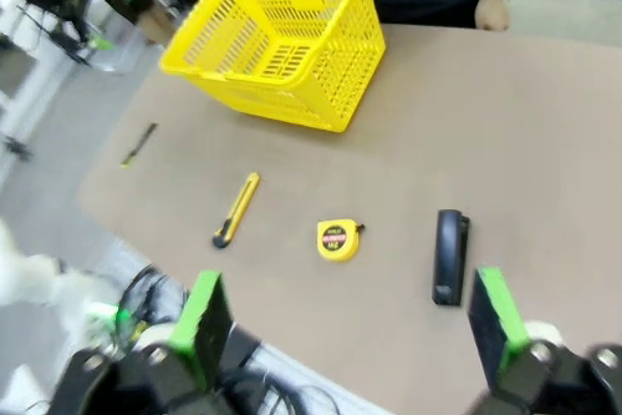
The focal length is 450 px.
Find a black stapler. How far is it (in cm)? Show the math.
Position in the image: (453, 226)
Opposite edges: (446, 304), (454, 211)
Size in the image = sqrt((454 - 446)^2 + (304 - 211)^2) = 93 px
True size ≈ 11.3 cm
Distance = focal length * true size / size in the image = 450 * 11.3 / 93 = 54.7 cm
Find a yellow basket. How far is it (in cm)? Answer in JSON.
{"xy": [283, 41], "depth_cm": 93.3}
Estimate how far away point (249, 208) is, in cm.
75.3
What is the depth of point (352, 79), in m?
0.708
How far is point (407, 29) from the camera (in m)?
0.803
